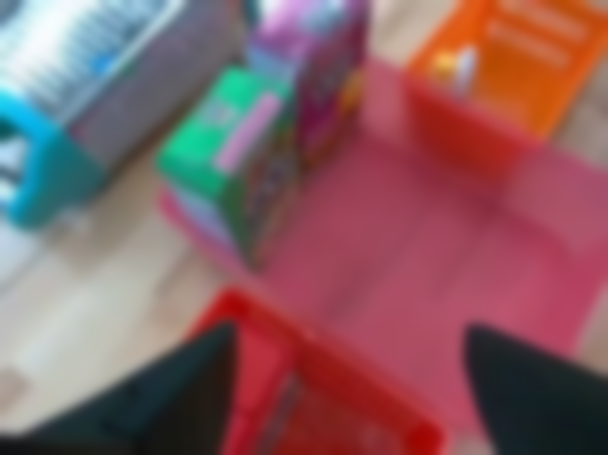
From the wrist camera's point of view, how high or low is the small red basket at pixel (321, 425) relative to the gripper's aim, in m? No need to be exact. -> down 0.14 metres
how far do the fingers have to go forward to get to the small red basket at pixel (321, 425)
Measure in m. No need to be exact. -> 0.14 metres
